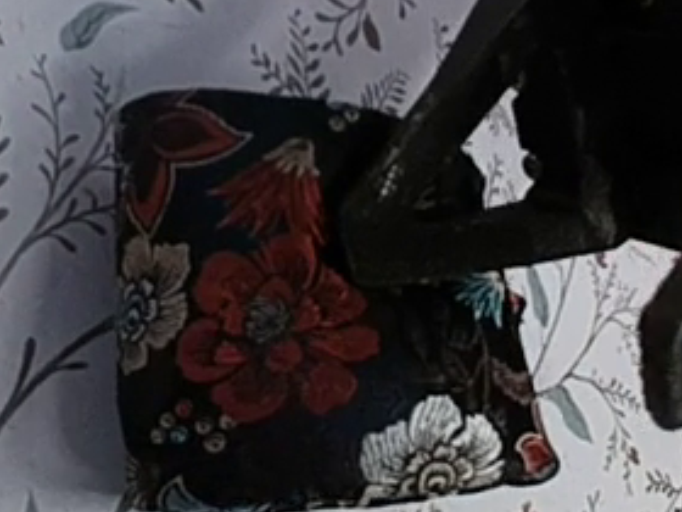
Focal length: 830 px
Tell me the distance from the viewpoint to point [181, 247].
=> 12.9 centimeters
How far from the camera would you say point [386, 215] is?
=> 13.7 centimeters
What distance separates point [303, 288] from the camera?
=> 12.8 centimeters
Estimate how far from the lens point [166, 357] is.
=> 12.4 centimeters
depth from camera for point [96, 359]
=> 14.9 centimeters
